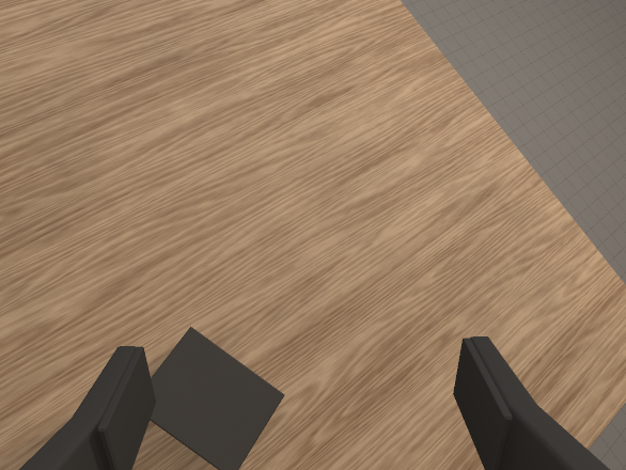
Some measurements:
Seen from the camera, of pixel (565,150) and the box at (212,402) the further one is pixel (565,150).
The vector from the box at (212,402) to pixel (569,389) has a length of 0.366 metres.
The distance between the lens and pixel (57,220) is 0.363 metres.
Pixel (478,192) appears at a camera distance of 0.491 metres.
